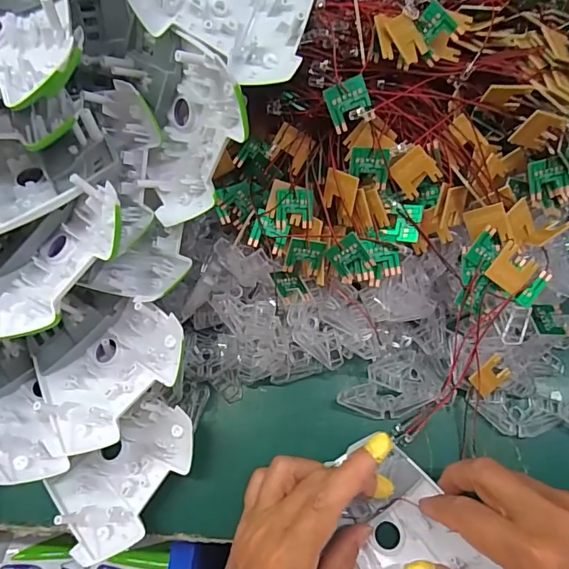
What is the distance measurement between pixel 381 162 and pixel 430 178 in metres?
0.035

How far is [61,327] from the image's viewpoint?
1.043ft

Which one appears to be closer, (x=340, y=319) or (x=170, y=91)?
(x=170, y=91)

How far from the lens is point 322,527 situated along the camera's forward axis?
237 mm

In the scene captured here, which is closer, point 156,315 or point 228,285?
point 156,315

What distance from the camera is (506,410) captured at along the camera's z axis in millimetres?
323

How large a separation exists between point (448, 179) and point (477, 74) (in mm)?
64

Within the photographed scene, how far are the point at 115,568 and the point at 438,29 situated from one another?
0.555 meters

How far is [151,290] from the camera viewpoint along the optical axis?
292mm

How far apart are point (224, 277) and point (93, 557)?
7.46 inches

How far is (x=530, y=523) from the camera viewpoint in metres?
0.227

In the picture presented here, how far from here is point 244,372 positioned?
0.319 m

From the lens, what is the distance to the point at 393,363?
0.325 meters

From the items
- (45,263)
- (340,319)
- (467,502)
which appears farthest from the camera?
(340,319)

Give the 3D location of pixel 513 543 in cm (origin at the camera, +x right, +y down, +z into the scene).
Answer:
(11.0, 12.5, 22.2)

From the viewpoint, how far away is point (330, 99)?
263mm

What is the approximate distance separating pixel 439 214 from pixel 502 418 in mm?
152

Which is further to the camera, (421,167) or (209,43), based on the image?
(421,167)

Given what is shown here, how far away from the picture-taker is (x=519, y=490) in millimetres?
241

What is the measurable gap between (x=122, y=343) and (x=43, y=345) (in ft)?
0.187

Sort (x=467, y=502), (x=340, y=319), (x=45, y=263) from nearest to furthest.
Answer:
(x=467, y=502) → (x=45, y=263) → (x=340, y=319)

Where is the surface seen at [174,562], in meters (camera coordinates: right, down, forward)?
(-0.083, 0.209, 0.348)

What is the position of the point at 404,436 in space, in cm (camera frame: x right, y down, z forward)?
(8.2, 10.4, 31.7)
